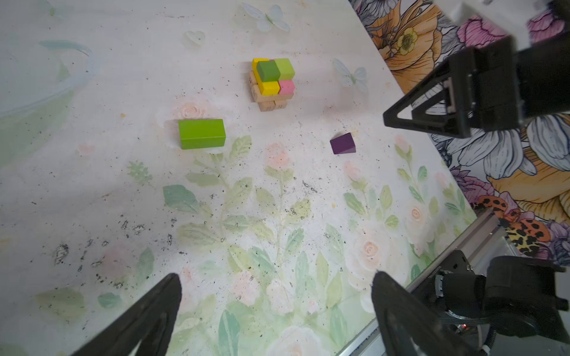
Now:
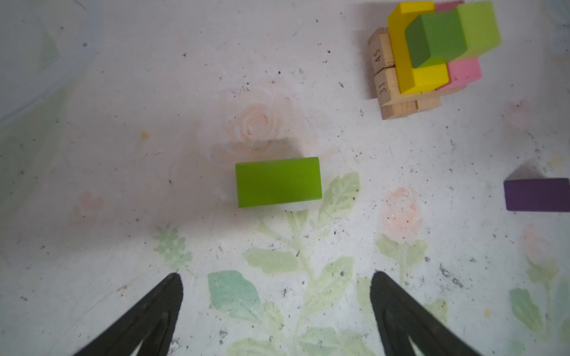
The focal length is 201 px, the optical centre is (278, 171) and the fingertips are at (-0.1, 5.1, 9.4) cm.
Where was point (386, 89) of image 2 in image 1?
[255, 93]
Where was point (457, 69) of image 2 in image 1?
[283, 84]
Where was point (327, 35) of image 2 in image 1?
[227, 74]
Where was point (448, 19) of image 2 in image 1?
[270, 63]
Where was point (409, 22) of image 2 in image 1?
[256, 64]
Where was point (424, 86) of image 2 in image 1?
[269, 89]
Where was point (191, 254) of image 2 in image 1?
[151, 176]
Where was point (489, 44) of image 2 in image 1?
[290, 73]
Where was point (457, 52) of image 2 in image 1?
[277, 75]
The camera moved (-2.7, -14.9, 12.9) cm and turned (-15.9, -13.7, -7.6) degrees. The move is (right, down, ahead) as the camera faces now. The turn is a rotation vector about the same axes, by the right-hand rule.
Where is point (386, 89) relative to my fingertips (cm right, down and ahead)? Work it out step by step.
Same point in image 1: (255, 93)
Lens distortion: small, but non-square pixels can throw off triangulation
Depth: about 16.2 cm
Right of the camera: about 8.8 cm
Down from the camera: about -6.2 cm
Offset = (right, down, depth) - fingertips = (8.8, -6.2, 16.2) - (-0.1, 5.1, 9.4) = (8.9, -11.3, 6.8) cm
Between the fingers? no
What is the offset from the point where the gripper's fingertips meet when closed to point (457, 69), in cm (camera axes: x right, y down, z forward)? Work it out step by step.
Same point in image 1: (283, 84)
Lens distortion: small
With the camera's turn undone = (283, 84) rotated by (15.9, 13.7, 7.6) degrees = (357, 5)
Parallax in x = 357 - 457 = -100 px
Pixels from centre = 357 - 278 = 79 px
Depth = (focal length * move right - pixels from centre * move ahead) / parallax = (201 * (-2.7) - 79 * 12.9) / (-100) = (-542.7 - 1019.1) / (-100) = -1561.8 / (-100) = 15.6 cm
Right of the camera: about 14.1 cm
Down from the camera: about -7.4 cm
Offset = (right, down, depth) - fingertips = (14.1, -7.4, 15.6) - (-0.1, 5.1, 9.4) = (14.2, -12.5, 6.2) cm
Between the fingers? no
